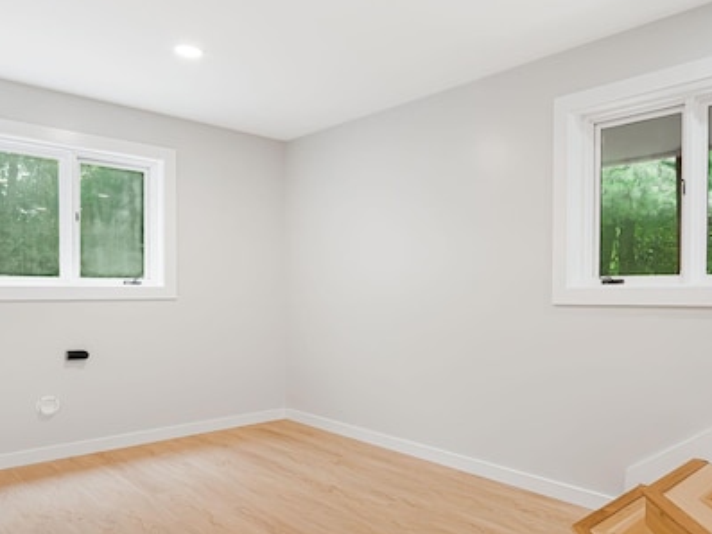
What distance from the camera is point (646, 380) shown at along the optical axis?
8.62ft

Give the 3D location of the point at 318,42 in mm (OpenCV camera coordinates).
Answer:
(-190, -1270, 3257)

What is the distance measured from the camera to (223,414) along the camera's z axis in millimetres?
4836

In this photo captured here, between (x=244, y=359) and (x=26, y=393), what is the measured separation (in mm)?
1604

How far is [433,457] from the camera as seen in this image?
3.72 metres

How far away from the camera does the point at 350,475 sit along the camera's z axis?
3473 millimetres

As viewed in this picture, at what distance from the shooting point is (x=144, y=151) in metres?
4.57

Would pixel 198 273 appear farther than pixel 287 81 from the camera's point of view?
Yes

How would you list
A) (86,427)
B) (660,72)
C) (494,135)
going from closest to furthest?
(660,72)
(494,135)
(86,427)

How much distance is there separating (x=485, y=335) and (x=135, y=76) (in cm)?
284

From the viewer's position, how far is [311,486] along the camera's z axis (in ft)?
10.8

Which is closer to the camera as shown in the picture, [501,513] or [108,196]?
[501,513]

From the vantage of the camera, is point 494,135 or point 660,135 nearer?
point 660,135

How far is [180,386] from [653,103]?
399 centimetres

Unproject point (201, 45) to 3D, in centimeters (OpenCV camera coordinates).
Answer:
(-86, -126, 338)

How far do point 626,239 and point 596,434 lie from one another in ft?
3.64

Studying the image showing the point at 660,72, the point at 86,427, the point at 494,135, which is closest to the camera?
the point at 660,72

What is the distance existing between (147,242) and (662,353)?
3.94m

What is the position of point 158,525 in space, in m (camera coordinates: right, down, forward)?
(-0.97, 1.31, 2.82)

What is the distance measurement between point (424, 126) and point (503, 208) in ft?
3.18

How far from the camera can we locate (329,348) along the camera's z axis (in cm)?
473

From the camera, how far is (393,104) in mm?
4196

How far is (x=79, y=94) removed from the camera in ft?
14.0
